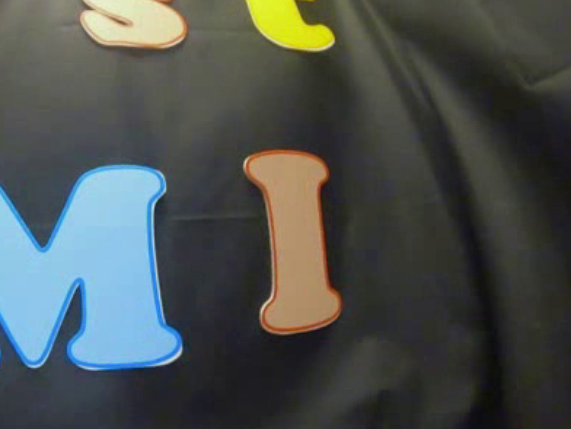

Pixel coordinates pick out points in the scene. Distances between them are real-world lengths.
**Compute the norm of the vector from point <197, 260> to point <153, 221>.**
8 cm

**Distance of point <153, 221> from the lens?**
61 cm

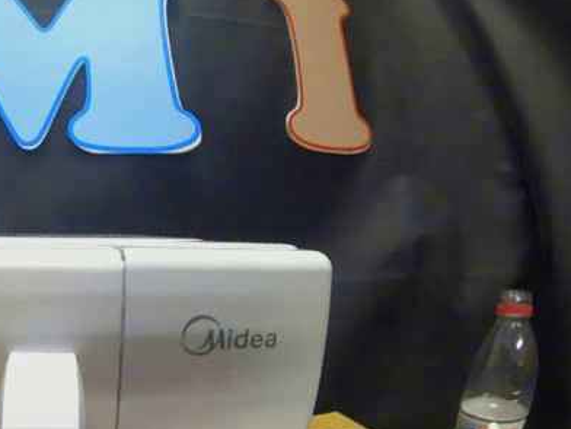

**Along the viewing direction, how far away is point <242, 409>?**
14 cm

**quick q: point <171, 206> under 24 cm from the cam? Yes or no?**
No

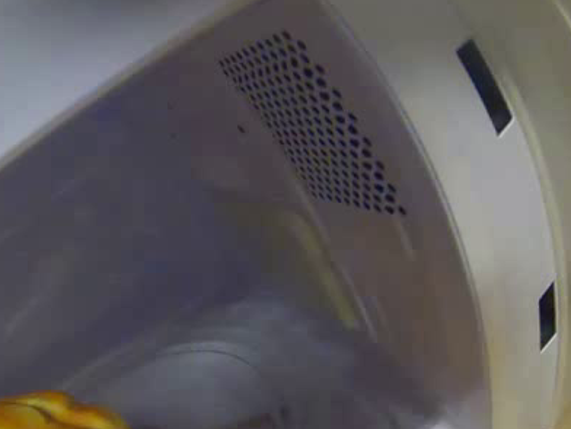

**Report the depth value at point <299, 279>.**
24 cm

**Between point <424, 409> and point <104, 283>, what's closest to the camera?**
Point <424, 409>

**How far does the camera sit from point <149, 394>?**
24 cm

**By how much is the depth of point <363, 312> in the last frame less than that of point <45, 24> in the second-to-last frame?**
28 cm

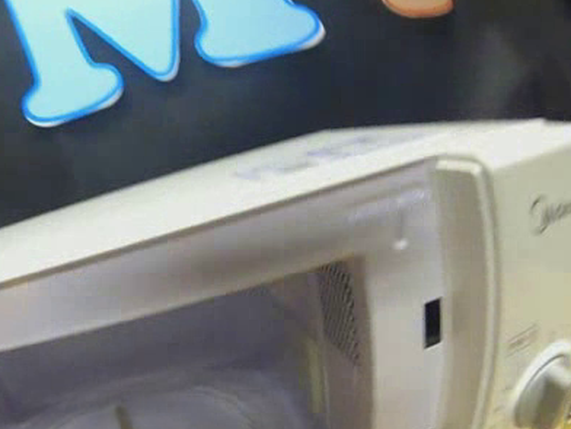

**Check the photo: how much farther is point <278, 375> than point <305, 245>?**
22 cm

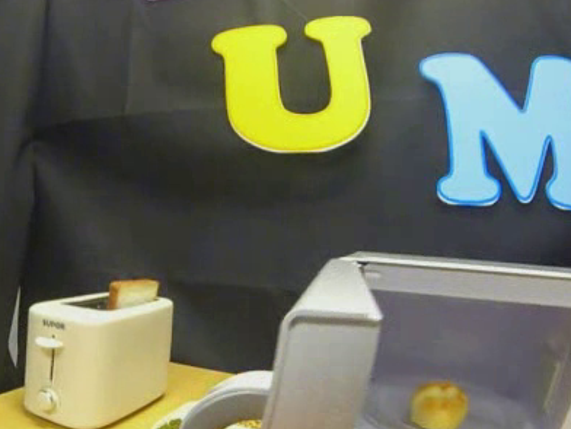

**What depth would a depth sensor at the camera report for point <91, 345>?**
48 cm

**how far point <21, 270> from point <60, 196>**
21 cm

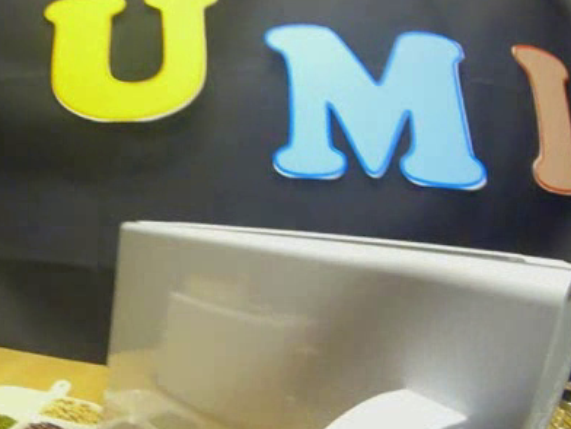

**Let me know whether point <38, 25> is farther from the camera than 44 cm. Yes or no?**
Yes

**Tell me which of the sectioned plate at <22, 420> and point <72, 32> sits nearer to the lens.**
The sectioned plate at <22, 420>

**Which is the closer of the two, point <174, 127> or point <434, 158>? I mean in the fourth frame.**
Point <434, 158>

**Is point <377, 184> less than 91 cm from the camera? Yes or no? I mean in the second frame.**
Yes

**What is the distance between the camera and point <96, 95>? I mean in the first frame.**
65 cm

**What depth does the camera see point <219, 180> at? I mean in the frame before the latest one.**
90 cm

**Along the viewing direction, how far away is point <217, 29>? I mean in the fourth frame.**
50 cm

